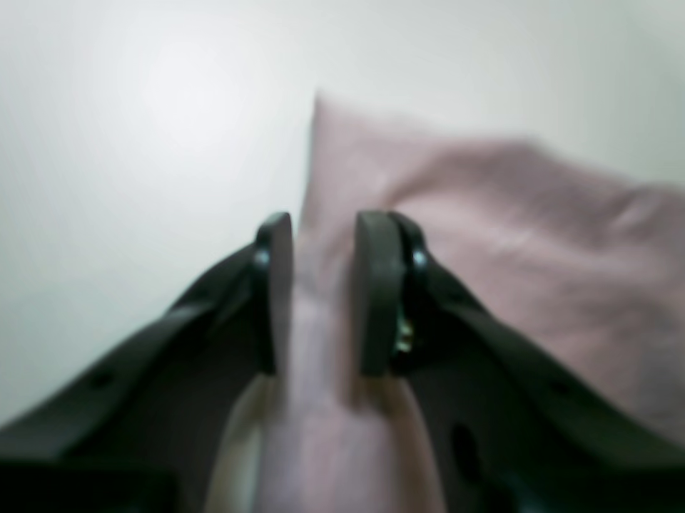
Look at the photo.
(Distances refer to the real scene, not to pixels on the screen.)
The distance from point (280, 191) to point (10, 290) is 9.2 centimeters.
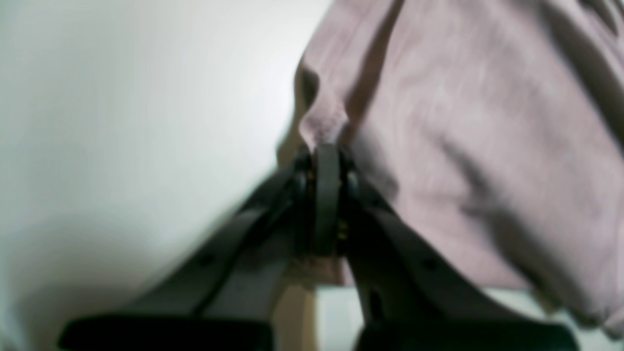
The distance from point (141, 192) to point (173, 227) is 1.9 centimeters.
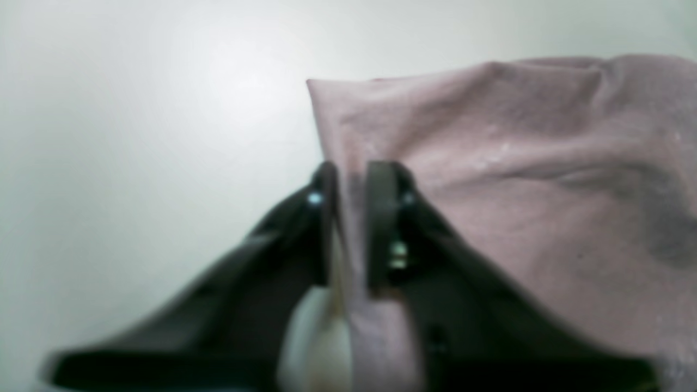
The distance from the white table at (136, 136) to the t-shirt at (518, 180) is 17.0 centimeters.
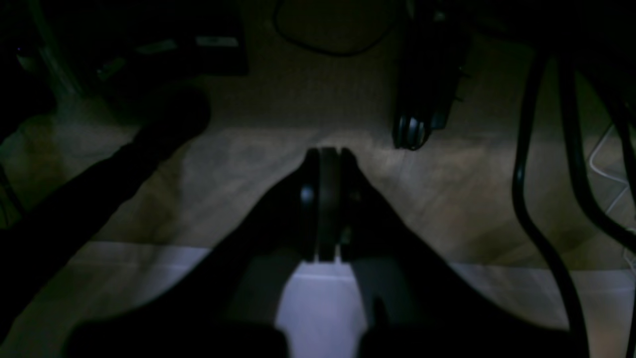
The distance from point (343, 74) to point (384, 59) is 3.9 centimeters.
